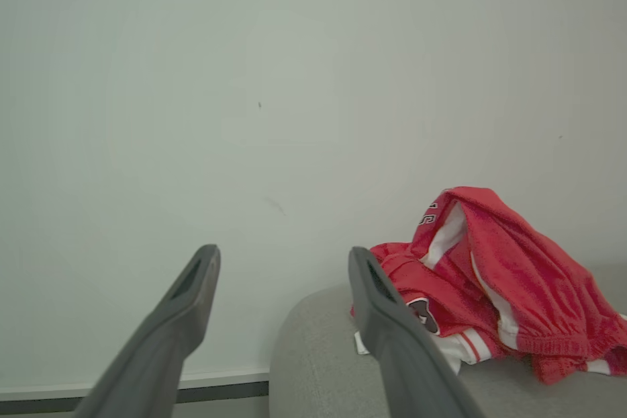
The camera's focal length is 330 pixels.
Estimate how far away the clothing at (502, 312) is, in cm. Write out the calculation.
Real span ≈ 12.3 cm
Edge pixels: (466, 355), (559, 247)
Apparent span = √((559 − 466)² + (355 − 247)²) = 143 px
Depth = focal length × real span ÷ apparent span = 330 × 12.3 ÷ 143 = 28.4 cm
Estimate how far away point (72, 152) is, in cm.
50.5
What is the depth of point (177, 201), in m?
0.550
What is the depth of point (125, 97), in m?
0.486
